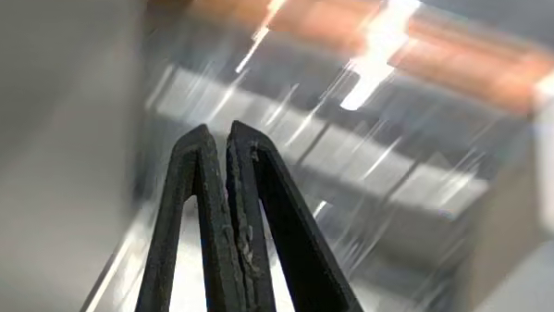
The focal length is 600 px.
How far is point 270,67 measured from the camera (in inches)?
19.76

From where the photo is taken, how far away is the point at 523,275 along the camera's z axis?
45.2cm

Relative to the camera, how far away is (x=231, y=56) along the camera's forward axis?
501 millimetres

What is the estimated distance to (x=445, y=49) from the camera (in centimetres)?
46.9

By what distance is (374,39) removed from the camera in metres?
0.473

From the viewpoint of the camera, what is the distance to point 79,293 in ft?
1.211

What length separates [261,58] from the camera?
0.501 m

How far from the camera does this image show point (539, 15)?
64.7cm

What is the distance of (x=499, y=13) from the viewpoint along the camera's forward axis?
65.2 cm
